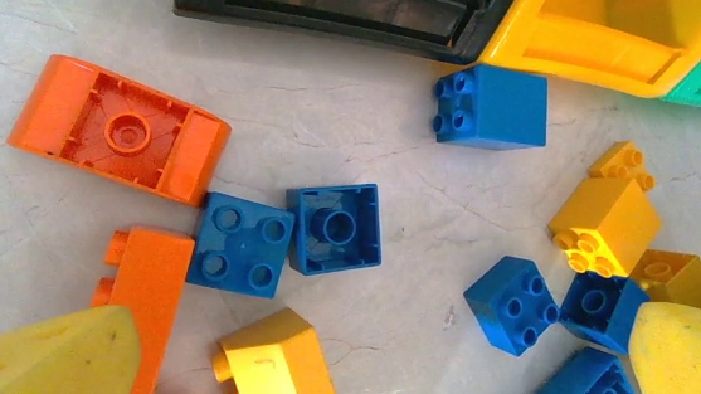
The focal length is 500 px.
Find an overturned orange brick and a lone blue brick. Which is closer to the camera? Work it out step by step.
Overturned orange brick: pixel (117, 127), depth ≈ 16.1 cm
Lone blue brick: pixel (492, 108), depth ≈ 21.0 cm
Depths: 16.1 < 21.0
Closer: overturned orange brick
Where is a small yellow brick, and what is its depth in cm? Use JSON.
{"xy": [268, 368], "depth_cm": 16.6}
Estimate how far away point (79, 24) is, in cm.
17.2
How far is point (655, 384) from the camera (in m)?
0.09
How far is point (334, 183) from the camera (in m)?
0.21
